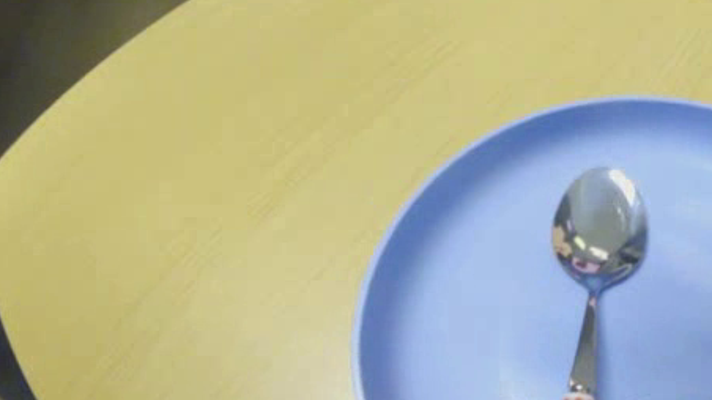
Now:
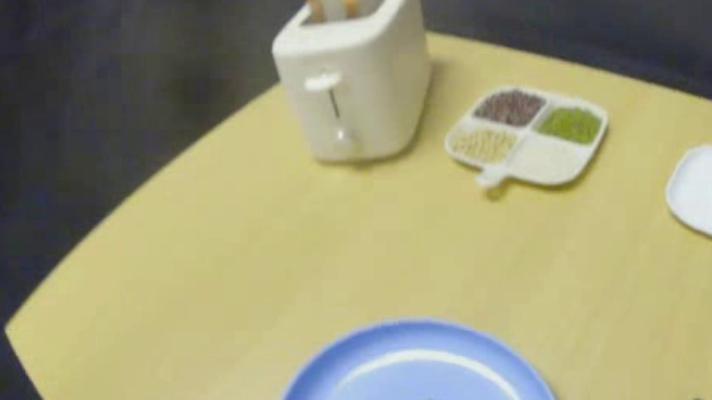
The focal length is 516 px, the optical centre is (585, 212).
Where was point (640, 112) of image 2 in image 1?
out of view
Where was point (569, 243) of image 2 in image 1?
out of view
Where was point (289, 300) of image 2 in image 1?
[393, 89]
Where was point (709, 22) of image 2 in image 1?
out of view
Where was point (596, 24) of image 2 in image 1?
out of view
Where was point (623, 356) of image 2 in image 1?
out of view
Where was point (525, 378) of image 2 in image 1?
out of view
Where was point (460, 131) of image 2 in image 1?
out of view
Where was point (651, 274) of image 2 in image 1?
out of view
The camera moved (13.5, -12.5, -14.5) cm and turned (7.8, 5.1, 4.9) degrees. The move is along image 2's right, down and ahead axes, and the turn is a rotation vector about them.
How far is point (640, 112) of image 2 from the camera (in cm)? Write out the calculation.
In image 1: out of view, so can't triangulate
Estimated depth ≈ 63.3 cm
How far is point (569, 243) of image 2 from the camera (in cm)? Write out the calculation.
In image 1: out of view, so can't triangulate
Estimated depth ≈ 48.0 cm
